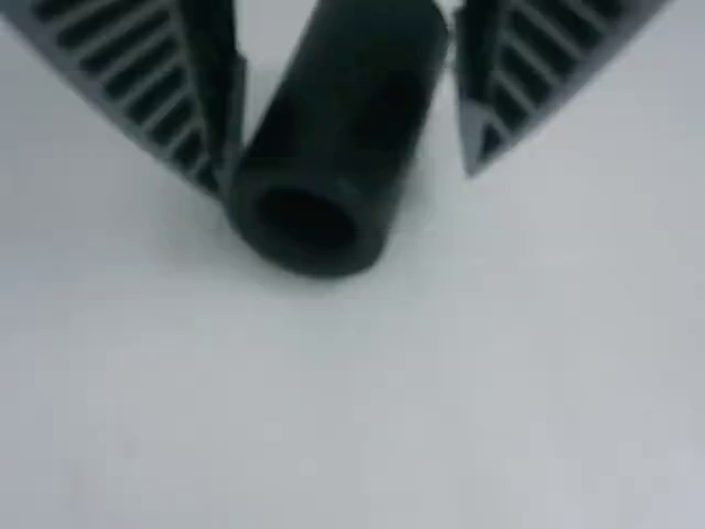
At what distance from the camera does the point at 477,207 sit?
13.0 centimetres

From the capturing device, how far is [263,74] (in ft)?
0.465

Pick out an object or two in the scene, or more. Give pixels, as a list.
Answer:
- black sleeve [332,144]
